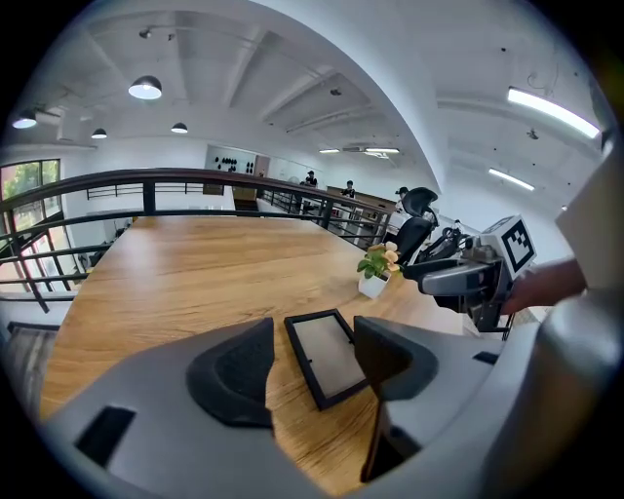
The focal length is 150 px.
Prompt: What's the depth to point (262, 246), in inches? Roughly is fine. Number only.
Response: 20

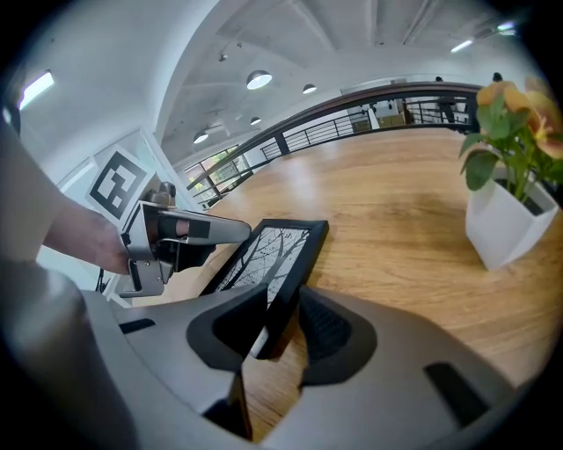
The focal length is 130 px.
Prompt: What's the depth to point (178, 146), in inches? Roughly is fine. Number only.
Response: 125

